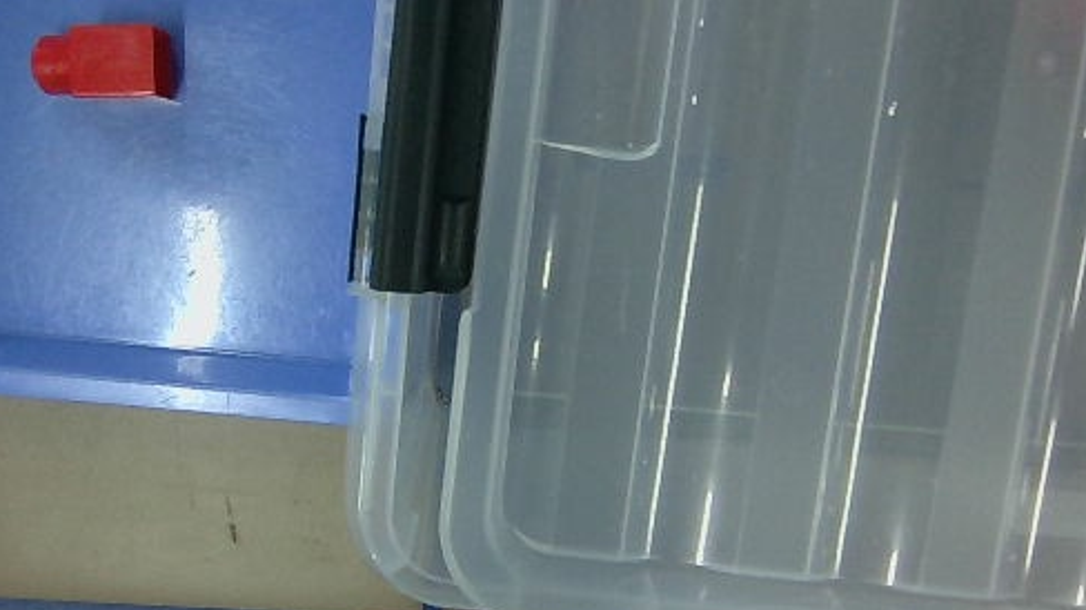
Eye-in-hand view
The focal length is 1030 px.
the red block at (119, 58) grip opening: 3.1cm
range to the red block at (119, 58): 45.6cm
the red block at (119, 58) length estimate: 6.3cm
